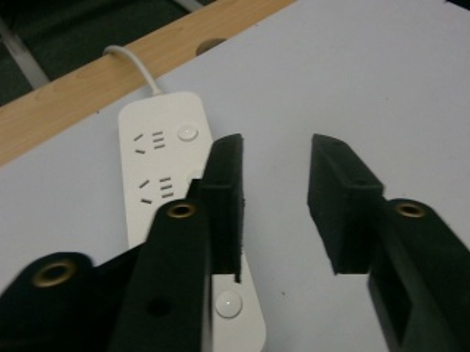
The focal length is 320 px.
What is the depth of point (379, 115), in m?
0.29
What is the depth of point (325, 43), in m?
0.35
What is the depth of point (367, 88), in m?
0.31
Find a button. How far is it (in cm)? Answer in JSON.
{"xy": [229, 304], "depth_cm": 17.3}
